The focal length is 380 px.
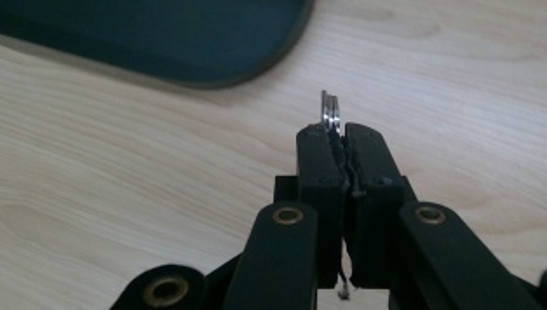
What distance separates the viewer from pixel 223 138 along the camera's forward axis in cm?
26.1

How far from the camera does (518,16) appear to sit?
22.8 cm

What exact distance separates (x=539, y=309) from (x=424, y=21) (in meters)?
0.23

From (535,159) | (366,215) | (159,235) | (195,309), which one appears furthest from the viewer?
(159,235)

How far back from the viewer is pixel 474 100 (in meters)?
0.23

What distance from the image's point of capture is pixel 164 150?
0.27 metres

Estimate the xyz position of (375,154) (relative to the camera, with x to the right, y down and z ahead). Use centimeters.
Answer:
(2.5, 0.0, 9.0)

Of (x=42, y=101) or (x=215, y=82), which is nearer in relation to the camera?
(x=215, y=82)

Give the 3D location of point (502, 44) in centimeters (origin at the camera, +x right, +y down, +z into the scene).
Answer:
(14.9, -7.2, 23.0)

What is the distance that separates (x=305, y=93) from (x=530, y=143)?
148 mm

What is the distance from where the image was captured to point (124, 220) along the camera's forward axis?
10.69 inches

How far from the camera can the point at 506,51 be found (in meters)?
0.23

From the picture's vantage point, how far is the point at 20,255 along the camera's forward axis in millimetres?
283

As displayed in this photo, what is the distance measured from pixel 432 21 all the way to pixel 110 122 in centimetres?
23.1

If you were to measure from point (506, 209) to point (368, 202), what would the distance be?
20.0 cm

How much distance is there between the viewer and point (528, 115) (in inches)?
8.95

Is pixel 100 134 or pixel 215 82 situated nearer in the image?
pixel 215 82
